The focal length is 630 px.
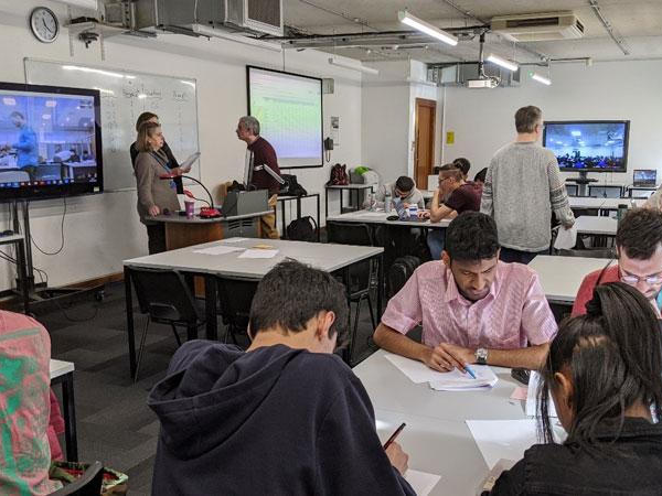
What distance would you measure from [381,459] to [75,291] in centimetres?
546

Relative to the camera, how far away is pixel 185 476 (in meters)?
1.21

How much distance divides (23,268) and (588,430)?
493 centimetres

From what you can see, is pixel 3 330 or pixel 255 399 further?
pixel 3 330

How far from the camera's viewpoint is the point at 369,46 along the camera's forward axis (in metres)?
9.88

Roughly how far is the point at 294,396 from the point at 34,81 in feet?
18.7

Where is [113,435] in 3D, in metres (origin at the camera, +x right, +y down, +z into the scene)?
(-1.15, 0.99, 3.41)

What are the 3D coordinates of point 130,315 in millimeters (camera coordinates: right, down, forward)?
(-1308, 445, 4234)

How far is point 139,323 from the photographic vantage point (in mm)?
5406

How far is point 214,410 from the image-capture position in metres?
1.15

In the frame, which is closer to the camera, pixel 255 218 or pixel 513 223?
pixel 513 223

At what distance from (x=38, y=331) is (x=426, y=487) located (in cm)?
108

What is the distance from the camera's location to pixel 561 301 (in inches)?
120

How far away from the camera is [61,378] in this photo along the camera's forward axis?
7.75ft

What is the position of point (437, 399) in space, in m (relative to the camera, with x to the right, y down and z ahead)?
(0.34, 0.48, 1.97)

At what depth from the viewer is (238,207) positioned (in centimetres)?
597

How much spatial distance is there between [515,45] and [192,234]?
7.48 m

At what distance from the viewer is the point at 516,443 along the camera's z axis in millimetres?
1667

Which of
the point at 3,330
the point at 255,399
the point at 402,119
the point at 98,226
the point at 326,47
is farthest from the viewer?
the point at 402,119

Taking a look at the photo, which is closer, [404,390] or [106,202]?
[404,390]

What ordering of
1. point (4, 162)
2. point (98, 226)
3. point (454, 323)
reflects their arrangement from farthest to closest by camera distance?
point (98, 226) > point (4, 162) > point (454, 323)

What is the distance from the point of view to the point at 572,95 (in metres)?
12.4

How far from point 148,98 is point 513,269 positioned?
18.6ft
